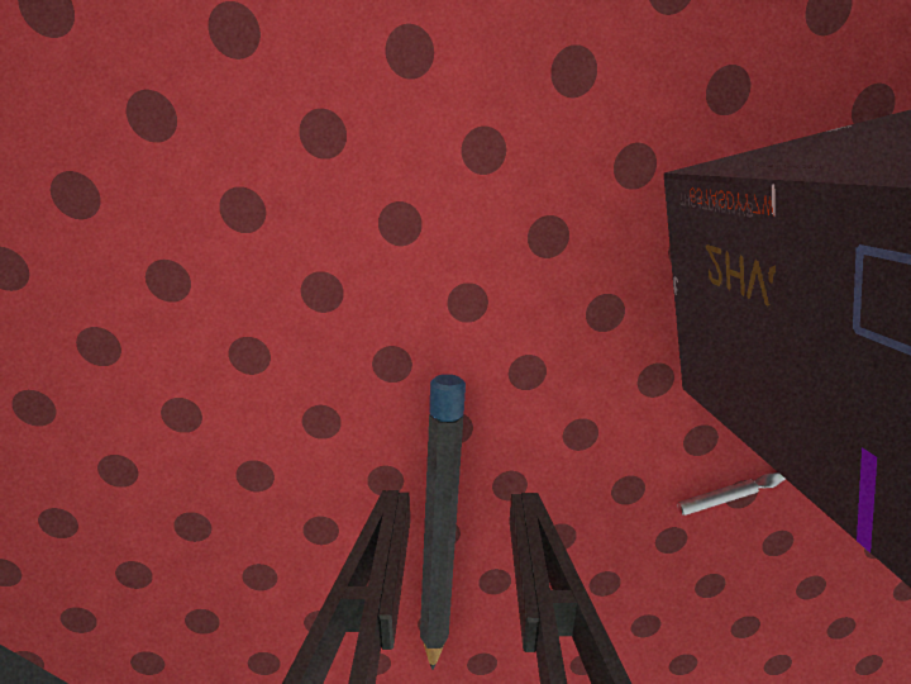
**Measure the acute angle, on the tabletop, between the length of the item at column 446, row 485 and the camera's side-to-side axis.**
Approx. 87°

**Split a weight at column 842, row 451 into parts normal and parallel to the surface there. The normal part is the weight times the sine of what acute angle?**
Approx. 0°

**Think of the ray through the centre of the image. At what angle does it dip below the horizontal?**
Approx. 70°

